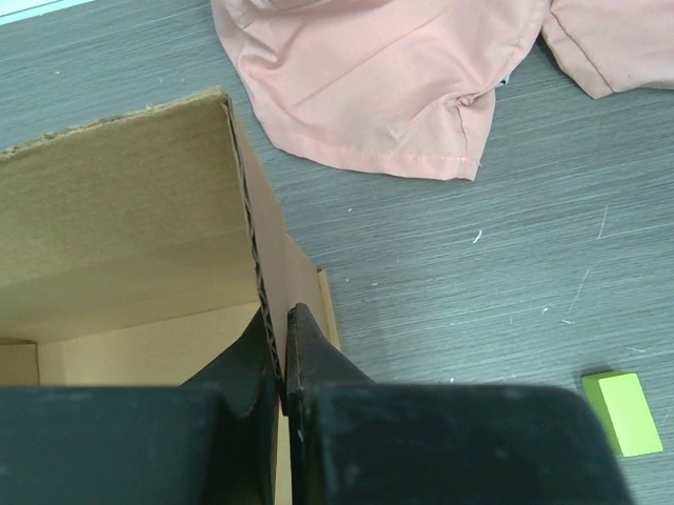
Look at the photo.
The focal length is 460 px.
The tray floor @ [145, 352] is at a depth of 35.5 cm.
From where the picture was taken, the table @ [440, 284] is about 36.3 cm away.
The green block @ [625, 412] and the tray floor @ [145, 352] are 34.7 cm apart.
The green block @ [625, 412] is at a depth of 31.6 cm.
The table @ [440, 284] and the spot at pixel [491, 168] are 10.3 cm apart.
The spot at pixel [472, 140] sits 36.4 cm from the camera.
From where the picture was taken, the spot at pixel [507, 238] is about 36.8 cm away.
